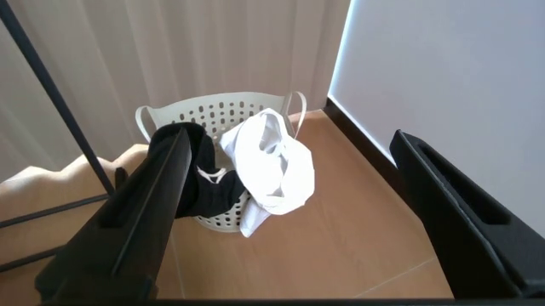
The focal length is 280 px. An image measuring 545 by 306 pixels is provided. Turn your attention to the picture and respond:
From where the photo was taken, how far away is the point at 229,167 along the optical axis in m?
0.677

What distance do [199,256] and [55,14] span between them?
79.9 centimetres

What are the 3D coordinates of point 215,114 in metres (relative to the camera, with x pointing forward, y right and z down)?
(0.972, -0.192, -0.139)

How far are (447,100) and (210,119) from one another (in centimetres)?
75.5

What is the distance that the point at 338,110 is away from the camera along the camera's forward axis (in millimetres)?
1336

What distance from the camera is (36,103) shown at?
35.00 inches

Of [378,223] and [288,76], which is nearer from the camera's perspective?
[378,223]

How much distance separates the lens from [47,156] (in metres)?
0.989

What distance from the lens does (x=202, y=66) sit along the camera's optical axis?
1.020 m

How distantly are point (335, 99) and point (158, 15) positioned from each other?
851 millimetres

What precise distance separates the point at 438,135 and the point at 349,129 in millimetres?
448

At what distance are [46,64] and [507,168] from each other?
132.0cm

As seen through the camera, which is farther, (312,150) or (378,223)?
(312,150)

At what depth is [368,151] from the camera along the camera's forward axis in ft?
3.928

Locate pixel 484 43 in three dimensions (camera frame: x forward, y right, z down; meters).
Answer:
(0.682, 0.535, -0.276)

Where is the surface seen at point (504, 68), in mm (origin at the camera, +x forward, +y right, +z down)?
(654, 562, -206)

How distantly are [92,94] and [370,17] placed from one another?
102.0 centimetres

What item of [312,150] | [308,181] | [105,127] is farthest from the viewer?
[312,150]

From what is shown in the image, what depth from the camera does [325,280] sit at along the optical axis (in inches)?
32.23

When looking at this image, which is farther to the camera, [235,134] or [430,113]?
[430,113]

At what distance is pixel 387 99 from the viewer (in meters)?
1.038

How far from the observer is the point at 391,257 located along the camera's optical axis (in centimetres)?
87.7

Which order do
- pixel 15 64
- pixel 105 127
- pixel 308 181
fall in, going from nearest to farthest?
pixel 308 181, pixel 15 64, pixel 105 127
